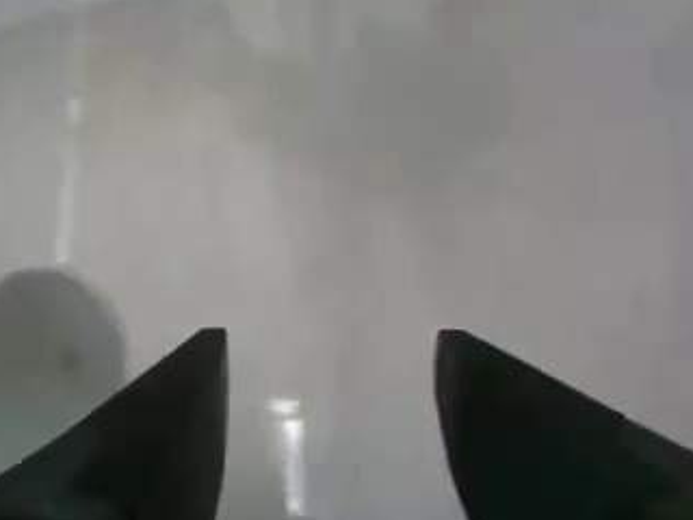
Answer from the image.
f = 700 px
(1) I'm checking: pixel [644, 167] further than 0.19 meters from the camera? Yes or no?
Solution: yes
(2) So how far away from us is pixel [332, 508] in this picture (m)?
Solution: 0.229
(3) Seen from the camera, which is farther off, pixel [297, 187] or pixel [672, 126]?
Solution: pixel [672, 126]
